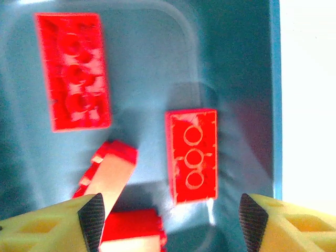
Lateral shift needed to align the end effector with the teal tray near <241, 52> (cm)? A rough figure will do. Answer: 4cm to the right.
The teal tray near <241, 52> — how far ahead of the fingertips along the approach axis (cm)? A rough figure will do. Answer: 5cm.
